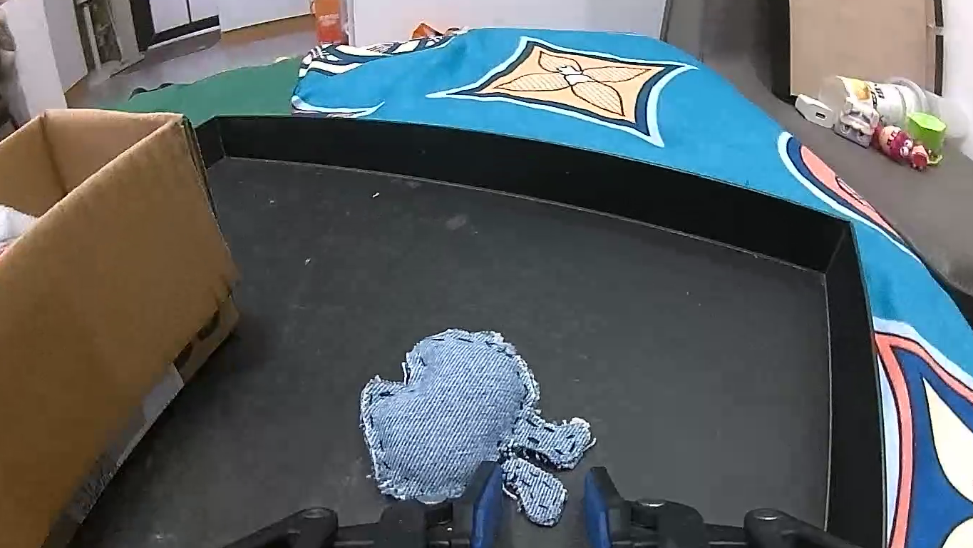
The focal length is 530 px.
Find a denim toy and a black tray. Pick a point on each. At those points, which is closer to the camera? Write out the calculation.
Denim toy: pixel (450, 417), depth ~ 15.8 cm
Black tray: pixel (671, 310), depth ~ 21.9 cm
Compare the depths: 15.8 < 21.9
Closer to the camera: denim toy
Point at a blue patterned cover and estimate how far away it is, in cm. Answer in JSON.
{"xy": [578, 74], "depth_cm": 42.0}
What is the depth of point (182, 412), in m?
0.17
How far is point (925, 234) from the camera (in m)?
0.34
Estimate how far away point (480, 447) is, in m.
0.16
